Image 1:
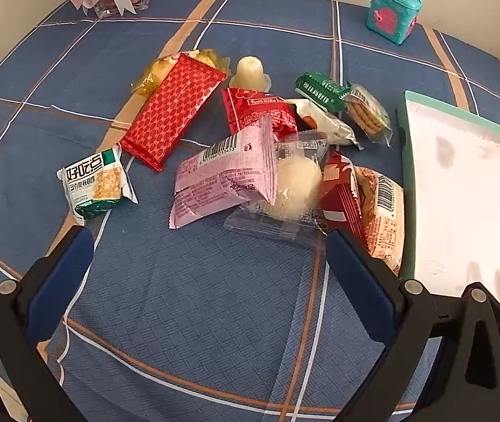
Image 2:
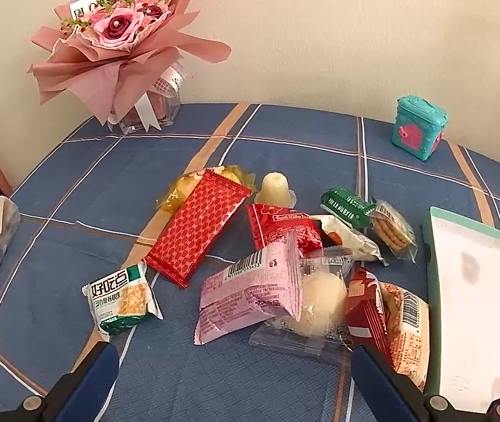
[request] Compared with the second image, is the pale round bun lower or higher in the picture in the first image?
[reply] Higher.
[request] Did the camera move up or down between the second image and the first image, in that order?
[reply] Down.
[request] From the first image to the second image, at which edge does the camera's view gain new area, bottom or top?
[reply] Top.
